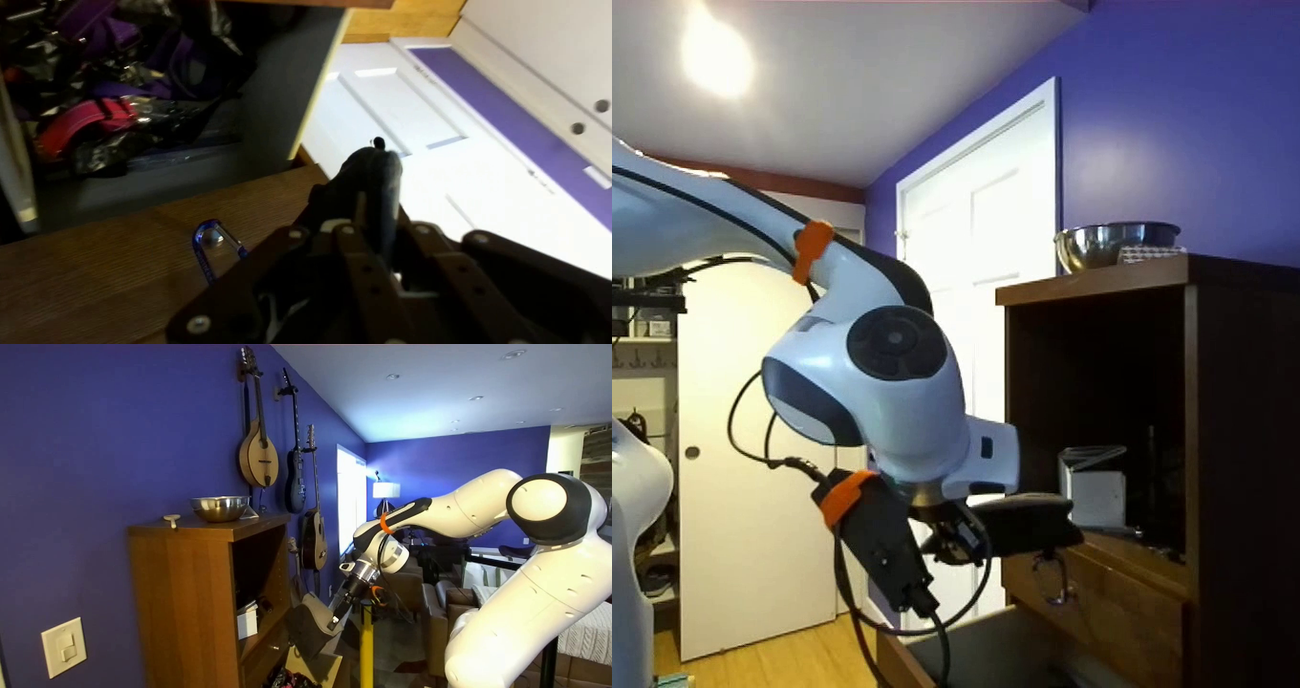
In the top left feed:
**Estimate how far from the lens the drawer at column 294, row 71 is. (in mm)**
The drawer at column 294, row 71 sits about 418 millimetres away.

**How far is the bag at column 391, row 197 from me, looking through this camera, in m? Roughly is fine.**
Close to 0.13 metres.

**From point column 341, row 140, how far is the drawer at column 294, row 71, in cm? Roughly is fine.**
Somewhere around 87 centimetres.

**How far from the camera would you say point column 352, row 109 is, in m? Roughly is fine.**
1.42 metres from the camera.

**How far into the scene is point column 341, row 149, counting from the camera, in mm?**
Roughly 1240 millimetres from the viewpoint.

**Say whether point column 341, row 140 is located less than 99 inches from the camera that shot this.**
Yes.

